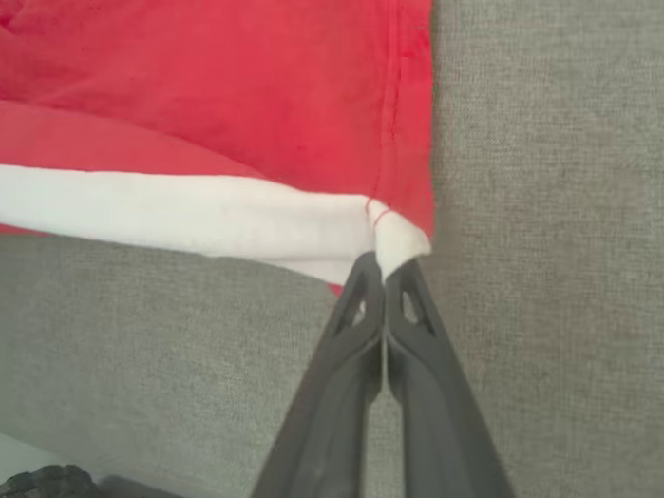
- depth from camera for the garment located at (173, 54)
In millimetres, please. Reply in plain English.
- From where the picture was taken, the garment located at (173, 54) is about 231 millimetres away.
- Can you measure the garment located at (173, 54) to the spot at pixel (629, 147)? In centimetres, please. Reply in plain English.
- Straight-line distance, the garment located at (173, 54) to the spot at pixel (629, 147): 20.3 centimetres.
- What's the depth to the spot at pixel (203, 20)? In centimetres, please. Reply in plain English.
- The spot at pixel (203, 20) is at a depth of 22.9 centimetres.
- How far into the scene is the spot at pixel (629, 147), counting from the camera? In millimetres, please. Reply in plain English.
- The spot at pixel (629, 147) lies at roughly 149 millimetres from the camera.
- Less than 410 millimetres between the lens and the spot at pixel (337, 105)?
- Yes.
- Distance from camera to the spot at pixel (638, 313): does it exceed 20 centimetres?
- No.
